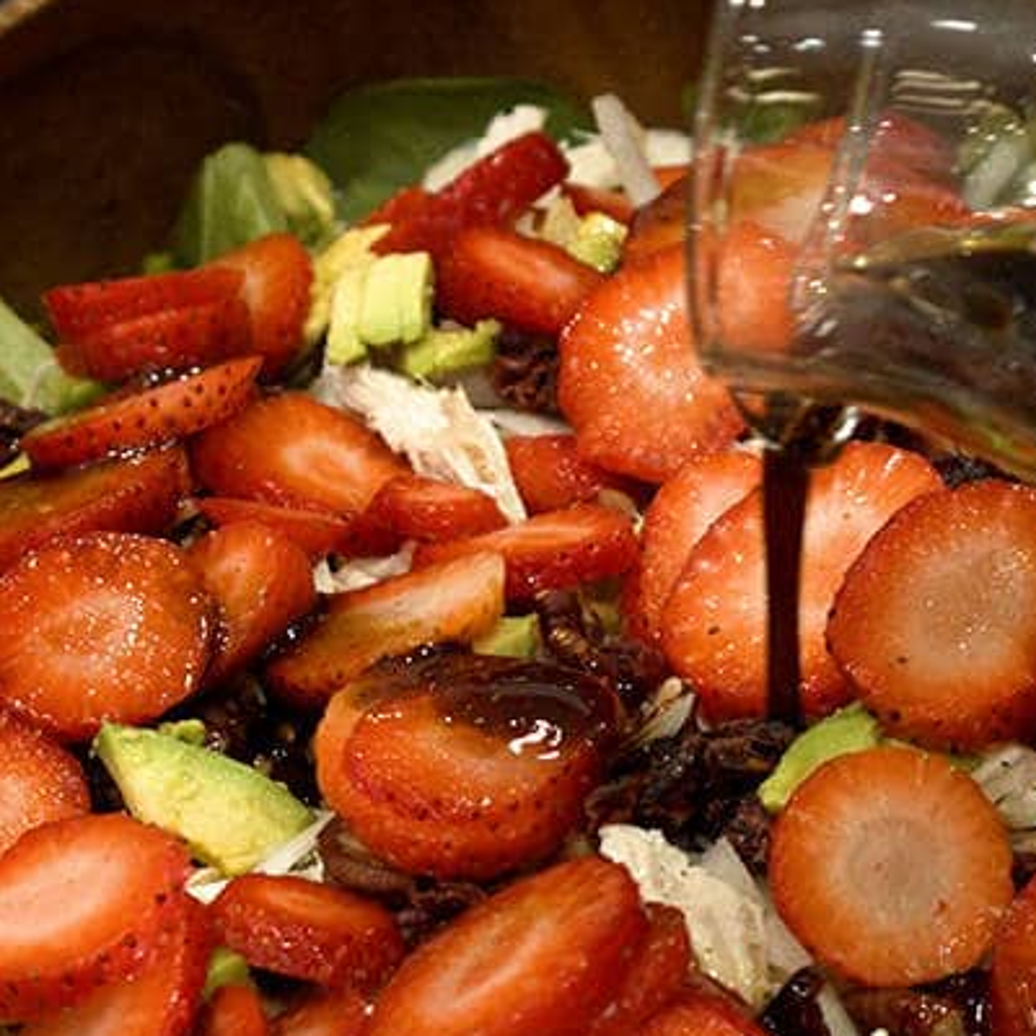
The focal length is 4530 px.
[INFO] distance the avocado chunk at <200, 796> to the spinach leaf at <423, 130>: 19 centimeters
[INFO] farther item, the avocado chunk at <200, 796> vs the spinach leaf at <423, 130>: the spinach leaf
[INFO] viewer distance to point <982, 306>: 53 centimeters
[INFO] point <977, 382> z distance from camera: 53 centimeters
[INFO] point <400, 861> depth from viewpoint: 57 centimeters
